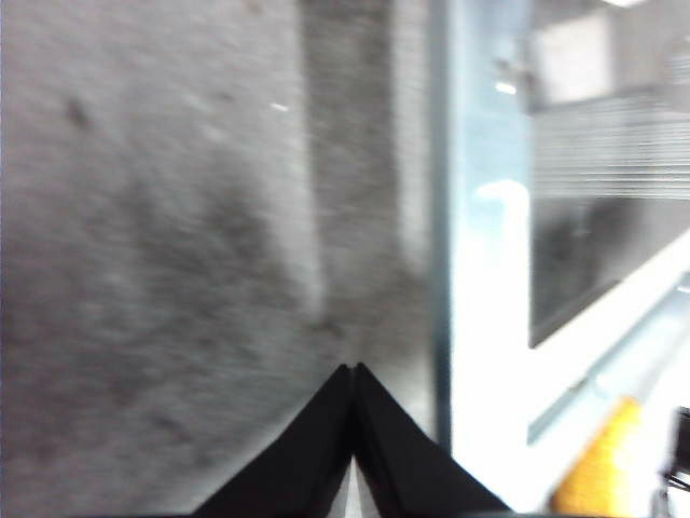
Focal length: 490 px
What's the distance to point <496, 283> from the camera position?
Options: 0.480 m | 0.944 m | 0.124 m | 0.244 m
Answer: 0.124 m
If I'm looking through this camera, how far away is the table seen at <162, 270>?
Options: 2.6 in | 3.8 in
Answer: 3.8 in
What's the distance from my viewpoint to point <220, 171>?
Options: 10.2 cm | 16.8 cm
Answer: 10.2 cm
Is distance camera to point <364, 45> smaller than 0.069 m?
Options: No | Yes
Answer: No
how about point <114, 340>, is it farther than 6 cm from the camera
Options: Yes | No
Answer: Yes
